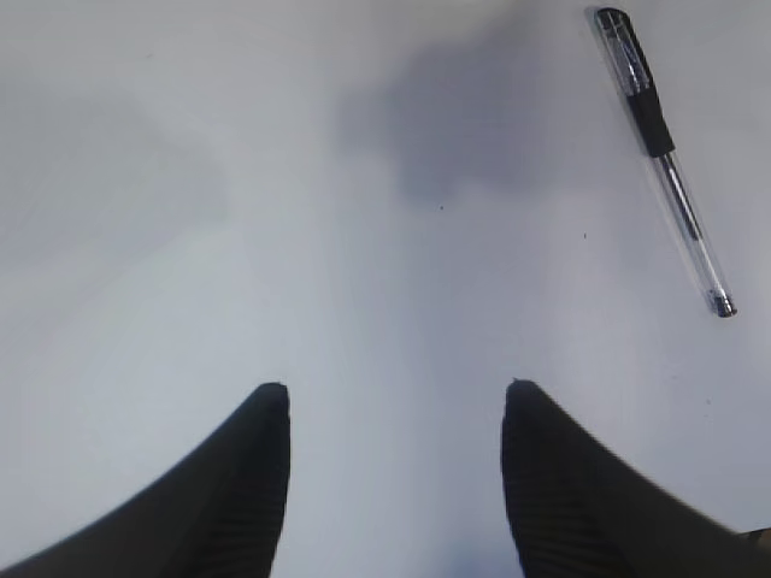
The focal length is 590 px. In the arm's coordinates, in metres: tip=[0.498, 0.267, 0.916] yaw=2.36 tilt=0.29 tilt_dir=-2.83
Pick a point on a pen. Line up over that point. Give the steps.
Pen: pixel (633, 72)
Where the gripper would land: (349, 305)
Offset right in the image ≈ 0.123 m
Offset up in the image ≈ 0.101 m
Image right, in the arm's axes = (cos(yaw), sin(yaw)) = (cos(2.36), sin(2.36)) = (-0.710, 0.704)
Image up, in the arm's axes = (-sin(yaw), cos(yaw)) = (-0.704, -0.710)
Move = offset right × image right + offset up × image up = 0.123 × (-0.710, 0.704) + 0.101 × (-0.704, -0.710) = (-0.158, 0.015) m
New position = tip + move = (0.498, 0.267) + (-0.158, 0.015) = (0.340, 0.282) m
Length of the move = √((-0.158)² + 0.015²) = 0.159 m
Lined up before moving (within 0.02 m)? 0.159 ≥ 0.02, so no
